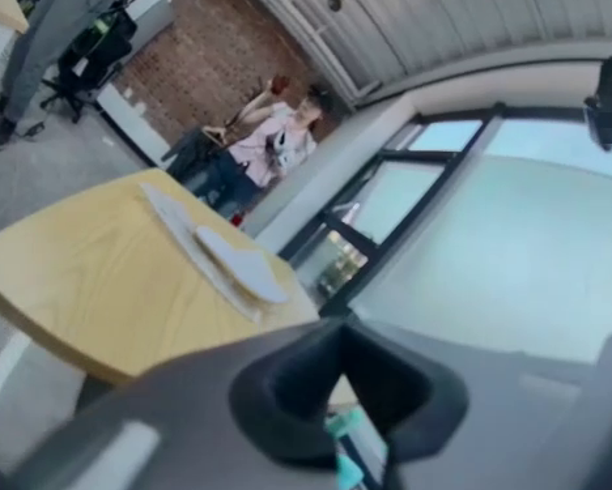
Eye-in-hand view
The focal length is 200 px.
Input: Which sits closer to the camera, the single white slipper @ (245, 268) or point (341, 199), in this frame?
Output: single white slipper @ (245, 268)
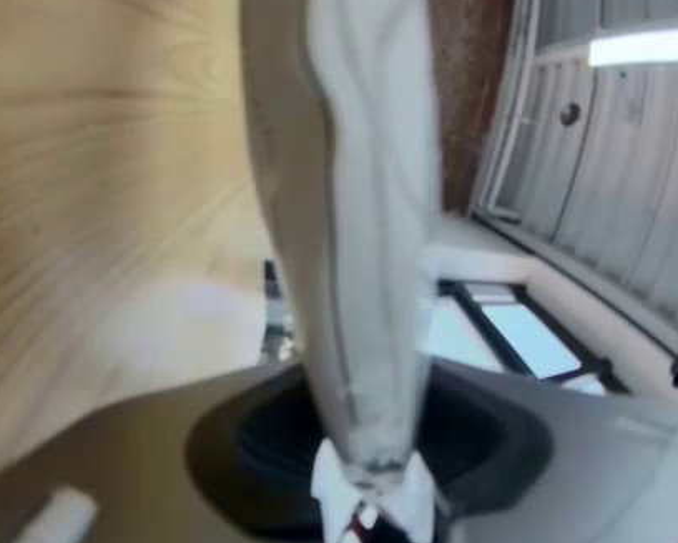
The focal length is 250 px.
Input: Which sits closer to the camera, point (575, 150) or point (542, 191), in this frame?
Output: point (575, 150)
